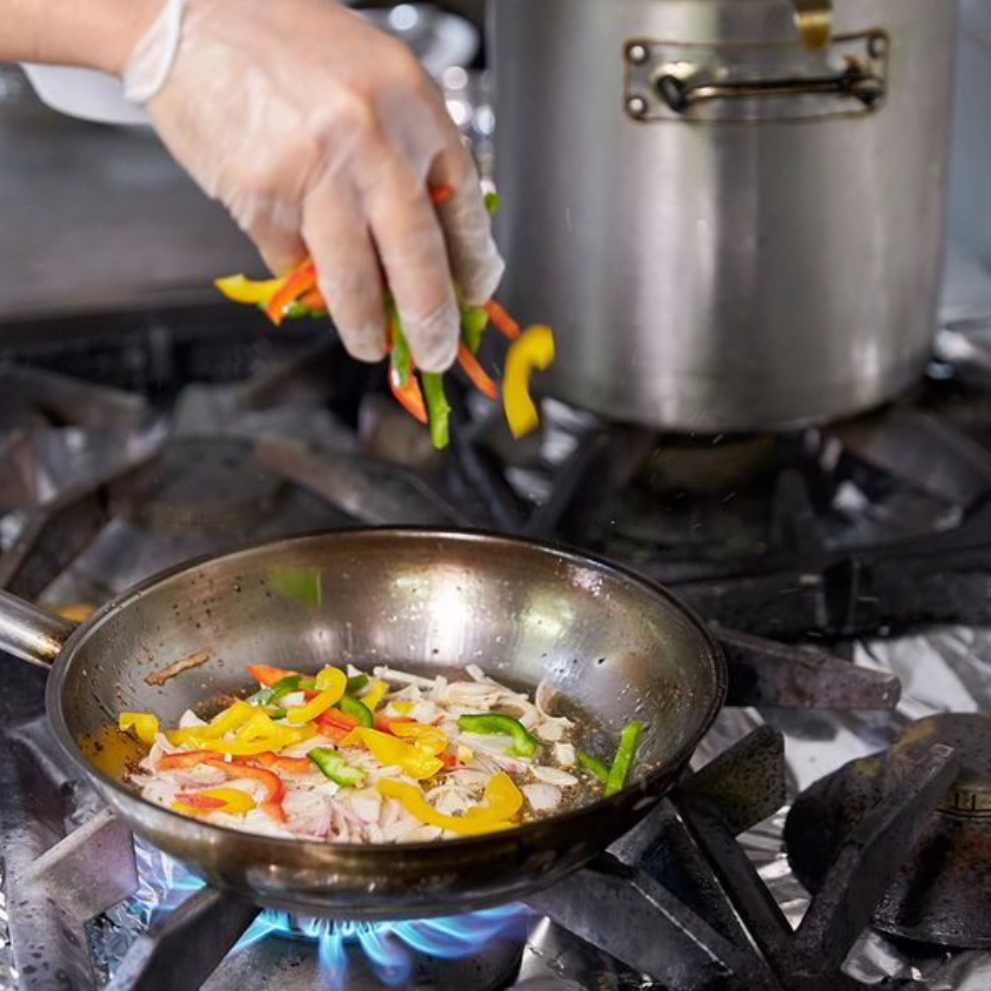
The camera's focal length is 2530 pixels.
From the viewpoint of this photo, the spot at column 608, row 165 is 49.3 inches away.
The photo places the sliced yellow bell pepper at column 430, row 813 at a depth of 40.6 inches.
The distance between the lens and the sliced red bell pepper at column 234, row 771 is 42.2 inches.
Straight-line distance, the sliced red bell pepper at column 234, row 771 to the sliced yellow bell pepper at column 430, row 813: 3.6 inches.
